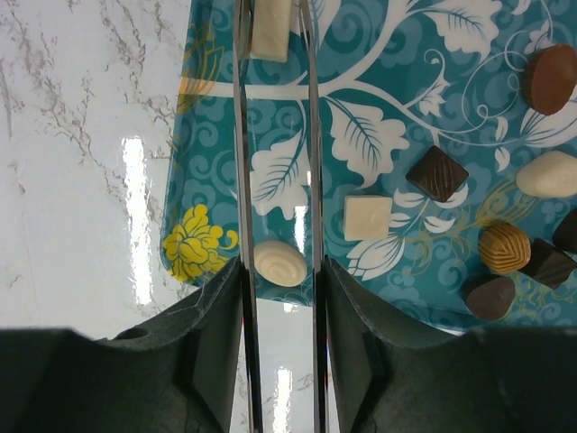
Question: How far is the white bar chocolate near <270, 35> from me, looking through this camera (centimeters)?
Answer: 18.7 centimeters

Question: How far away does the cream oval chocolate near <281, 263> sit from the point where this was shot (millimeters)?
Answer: 226 millimeters

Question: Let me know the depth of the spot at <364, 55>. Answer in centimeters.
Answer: 19.9 centimeters

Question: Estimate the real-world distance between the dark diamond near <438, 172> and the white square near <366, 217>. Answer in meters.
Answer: 0.051 meters

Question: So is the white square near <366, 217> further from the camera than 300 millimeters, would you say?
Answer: No

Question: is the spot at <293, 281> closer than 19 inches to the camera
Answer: Yes

